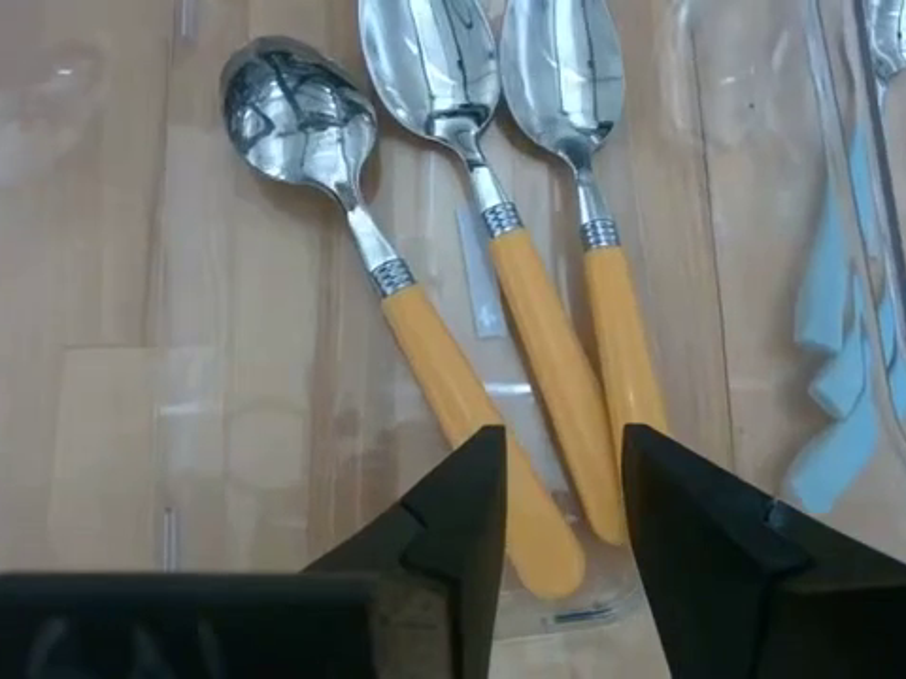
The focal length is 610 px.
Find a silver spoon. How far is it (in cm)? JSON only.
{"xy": [301, 121], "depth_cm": 18.2}
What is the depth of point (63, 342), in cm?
17.2
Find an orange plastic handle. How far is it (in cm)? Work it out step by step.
Location: (627, 368)
Opposite edges: (601, 360), (648, 352)
Size in pixels = sqrt((648 - 601)**2 + (360 - 352)**2) = 48 px
Physical size ~ 1.4 cm
Depth = focal length * physical size / size in pixels = 610 * 1.4 / 48 = 17.8 cm
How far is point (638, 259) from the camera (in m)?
0.199
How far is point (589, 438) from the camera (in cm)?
17.5
